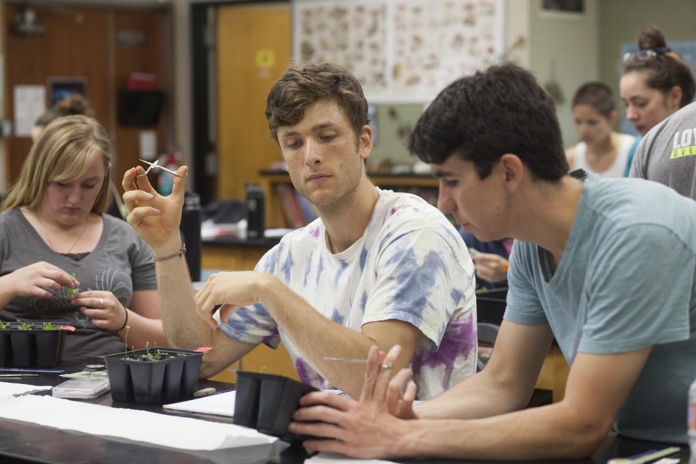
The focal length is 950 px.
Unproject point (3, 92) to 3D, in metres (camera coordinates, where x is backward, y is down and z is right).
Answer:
(-7.21, -1.06, -2.61)

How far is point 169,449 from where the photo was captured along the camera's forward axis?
1.66 m

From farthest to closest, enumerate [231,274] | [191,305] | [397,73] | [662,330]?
[397,73] > [191,305] > [231,274] > [662,330]

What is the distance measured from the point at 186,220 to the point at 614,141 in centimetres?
276

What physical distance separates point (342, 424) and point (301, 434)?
84 millimetres

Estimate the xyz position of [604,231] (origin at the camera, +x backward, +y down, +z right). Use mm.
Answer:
(-1587, -1, 428)

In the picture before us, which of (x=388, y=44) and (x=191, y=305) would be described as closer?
(x=191, y=305)

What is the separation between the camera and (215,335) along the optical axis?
7.86ft

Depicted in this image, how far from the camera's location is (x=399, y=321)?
1979 mm

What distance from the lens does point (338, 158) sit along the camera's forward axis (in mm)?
2170

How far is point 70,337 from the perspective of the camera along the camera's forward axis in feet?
9.39

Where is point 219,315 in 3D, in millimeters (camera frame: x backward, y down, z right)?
(-2061, 180, -278)

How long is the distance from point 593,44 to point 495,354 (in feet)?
19.9

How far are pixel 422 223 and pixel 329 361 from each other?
38cm

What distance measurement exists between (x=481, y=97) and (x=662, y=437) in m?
0.67

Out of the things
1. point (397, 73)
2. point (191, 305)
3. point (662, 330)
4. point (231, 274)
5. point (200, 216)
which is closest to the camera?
point (662, 330)

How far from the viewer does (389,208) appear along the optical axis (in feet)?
7.20

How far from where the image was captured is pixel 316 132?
7.16 feet

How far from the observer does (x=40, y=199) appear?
2979mm

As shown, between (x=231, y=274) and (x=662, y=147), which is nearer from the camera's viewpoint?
(x=231, y=274)

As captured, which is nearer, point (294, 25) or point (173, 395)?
point (173, 395)

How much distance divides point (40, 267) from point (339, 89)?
100 cm

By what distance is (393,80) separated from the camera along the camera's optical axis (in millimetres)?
7113
